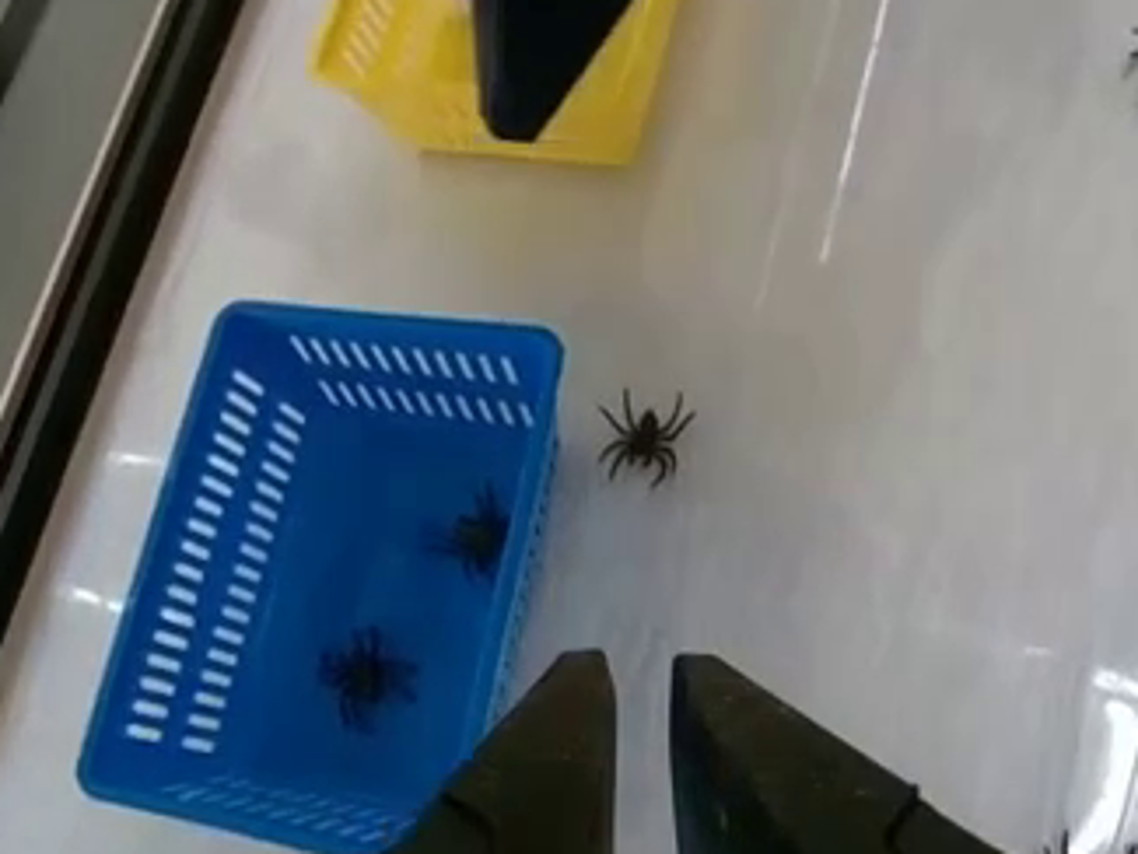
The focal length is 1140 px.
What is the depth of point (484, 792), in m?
0.08
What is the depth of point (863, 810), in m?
0.07
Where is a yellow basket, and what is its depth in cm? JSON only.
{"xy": [393, 54], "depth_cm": 41.7}
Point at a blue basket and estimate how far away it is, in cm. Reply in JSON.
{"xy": [369, 418], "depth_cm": 38.5}
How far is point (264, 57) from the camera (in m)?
0.46
